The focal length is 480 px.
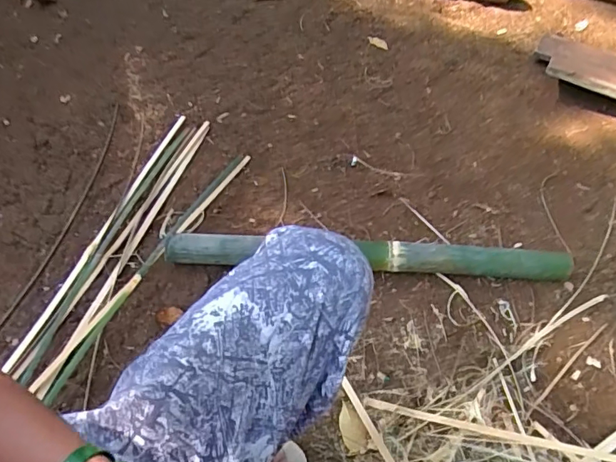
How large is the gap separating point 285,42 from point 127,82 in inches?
17.39

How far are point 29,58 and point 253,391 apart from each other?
137.3 cm

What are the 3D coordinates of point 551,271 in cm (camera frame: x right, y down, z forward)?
(45.1, 7.5, 89.8)

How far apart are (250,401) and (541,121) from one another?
1123 mm

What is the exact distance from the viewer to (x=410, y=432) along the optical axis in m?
0.755

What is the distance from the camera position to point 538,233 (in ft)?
3.282

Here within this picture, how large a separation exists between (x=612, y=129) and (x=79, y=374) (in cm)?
130.2

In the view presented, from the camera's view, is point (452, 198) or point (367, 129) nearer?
point (452, 198)

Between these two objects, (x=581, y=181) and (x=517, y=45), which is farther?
(x=517, y=45)

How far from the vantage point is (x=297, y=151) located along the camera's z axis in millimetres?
1106

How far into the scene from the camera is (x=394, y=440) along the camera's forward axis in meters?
0.748

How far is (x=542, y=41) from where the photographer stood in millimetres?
1389

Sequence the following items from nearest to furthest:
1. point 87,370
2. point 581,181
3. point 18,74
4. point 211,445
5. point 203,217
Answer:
point 211,445
point 87,370
point 203,217
point 581,181
point 18,74

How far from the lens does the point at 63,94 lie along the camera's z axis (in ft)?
4.105

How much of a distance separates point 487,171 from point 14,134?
3.669 ft

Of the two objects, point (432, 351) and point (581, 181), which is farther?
point (581, 181)

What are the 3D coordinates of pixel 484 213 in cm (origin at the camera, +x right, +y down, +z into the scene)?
(38.0, -3.8, 104.2)

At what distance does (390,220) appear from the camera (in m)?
1.004

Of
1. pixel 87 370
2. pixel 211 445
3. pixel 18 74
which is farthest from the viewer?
pixel 18 74

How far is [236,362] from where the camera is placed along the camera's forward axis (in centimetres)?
42.6

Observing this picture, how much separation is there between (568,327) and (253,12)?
1218 millimetres

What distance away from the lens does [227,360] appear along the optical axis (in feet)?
1.398

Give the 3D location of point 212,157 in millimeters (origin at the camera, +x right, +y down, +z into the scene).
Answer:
(-210, -162, 1069)
